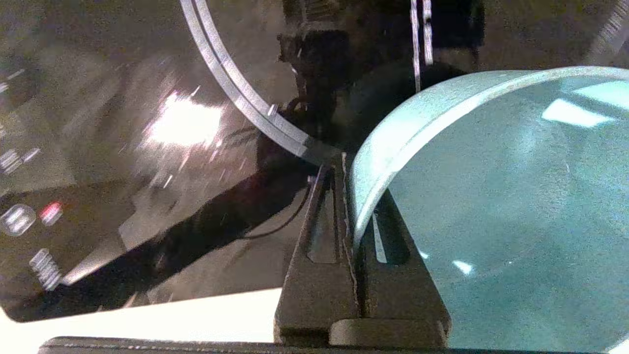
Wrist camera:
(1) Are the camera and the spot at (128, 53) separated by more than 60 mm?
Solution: yes
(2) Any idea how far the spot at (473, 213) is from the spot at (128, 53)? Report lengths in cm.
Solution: around 17.3 cm
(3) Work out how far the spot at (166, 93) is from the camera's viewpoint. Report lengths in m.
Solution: around 0.140 m
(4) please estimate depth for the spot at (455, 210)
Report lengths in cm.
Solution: around 15.8 cm
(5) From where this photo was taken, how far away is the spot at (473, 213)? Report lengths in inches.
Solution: around 6.2 in
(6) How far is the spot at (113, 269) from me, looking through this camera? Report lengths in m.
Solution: around 0.178 m
